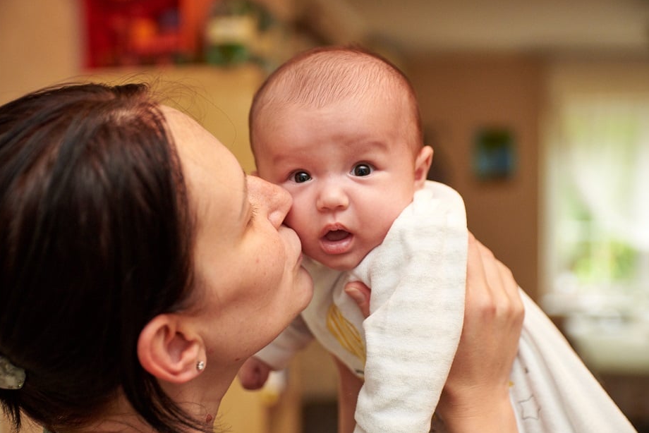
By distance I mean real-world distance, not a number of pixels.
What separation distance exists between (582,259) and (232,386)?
616cm

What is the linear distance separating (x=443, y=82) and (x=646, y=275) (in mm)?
3142

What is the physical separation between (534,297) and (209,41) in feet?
16.7

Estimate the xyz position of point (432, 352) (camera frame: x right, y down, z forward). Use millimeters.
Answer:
(131, 165, 799)

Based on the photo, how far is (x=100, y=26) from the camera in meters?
2.75

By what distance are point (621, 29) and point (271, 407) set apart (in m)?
5.43

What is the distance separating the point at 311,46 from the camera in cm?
437

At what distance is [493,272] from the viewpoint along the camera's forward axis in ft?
3.07

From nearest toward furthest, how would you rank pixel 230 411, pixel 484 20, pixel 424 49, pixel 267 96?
1. pixel 267 96
2. pixel 230 411
3. pixel 484 20
4. pixel 424 49

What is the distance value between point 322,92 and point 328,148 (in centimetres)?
8

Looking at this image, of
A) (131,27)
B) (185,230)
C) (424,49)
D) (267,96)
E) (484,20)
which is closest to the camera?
(185,230)

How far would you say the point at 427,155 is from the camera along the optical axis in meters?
1.01

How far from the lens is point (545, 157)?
7.21 m

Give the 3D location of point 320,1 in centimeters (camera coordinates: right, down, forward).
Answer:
(-3, -170, 523)

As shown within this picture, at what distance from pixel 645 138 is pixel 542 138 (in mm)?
1229

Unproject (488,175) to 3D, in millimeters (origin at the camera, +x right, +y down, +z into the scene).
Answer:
(1807, -447, 7272)

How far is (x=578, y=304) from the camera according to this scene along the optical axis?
280 inches

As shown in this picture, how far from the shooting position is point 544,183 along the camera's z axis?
23.8 feet

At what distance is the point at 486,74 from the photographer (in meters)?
7.33

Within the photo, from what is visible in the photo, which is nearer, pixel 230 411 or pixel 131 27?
pixel 230 411

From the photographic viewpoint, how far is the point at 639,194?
7.40 m

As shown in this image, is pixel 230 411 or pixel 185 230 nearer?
pixel 185 230

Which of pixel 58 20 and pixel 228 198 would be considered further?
pixel 58 20
